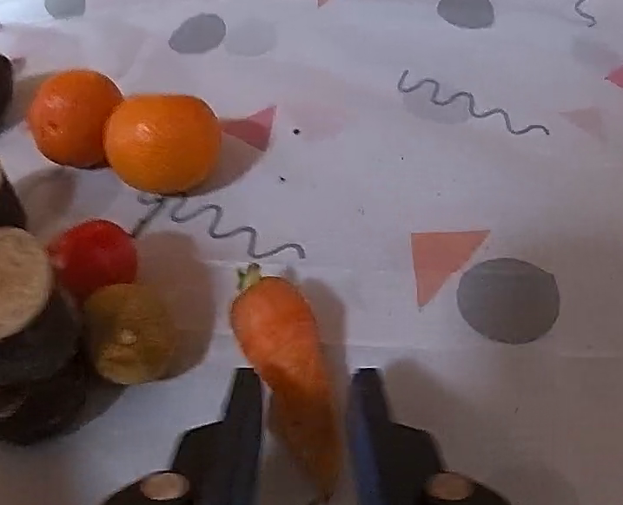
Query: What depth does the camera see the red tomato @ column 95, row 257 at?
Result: 0.141 m
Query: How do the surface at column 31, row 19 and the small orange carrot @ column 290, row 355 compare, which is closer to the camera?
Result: the small orange carrot @ column 290, row 355
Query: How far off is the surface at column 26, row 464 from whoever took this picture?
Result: 0.122 m
